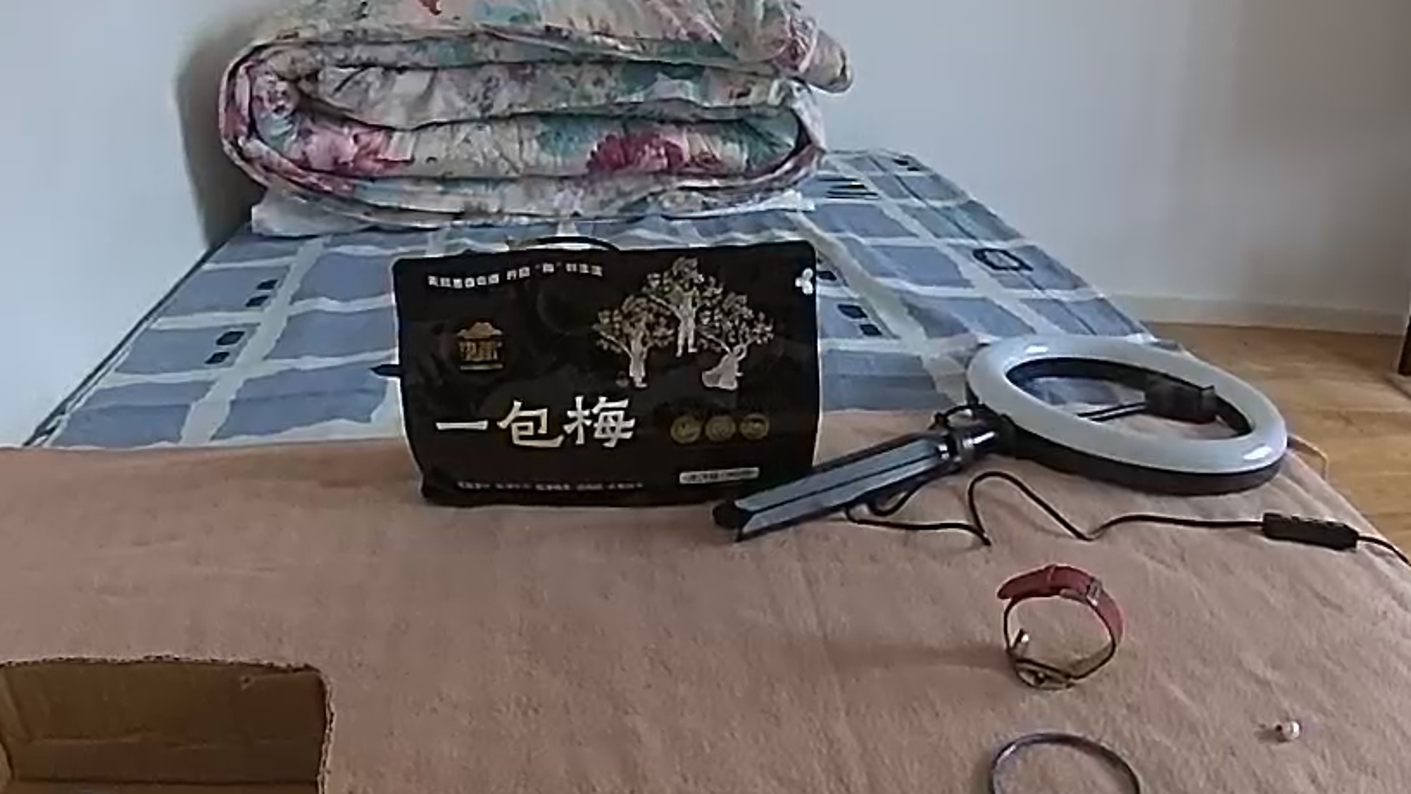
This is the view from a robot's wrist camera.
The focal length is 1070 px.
Question: how wide the black snack bag is?
Answer: 0.147 m.

Question: Tell me how long the black snack bag is, end to end.
Answer: 0.237 m.

Question: Between the blanket @ (511, 83) and the black snack bag @ (559, 371), what's the distance?
Answer: 0.718 m.

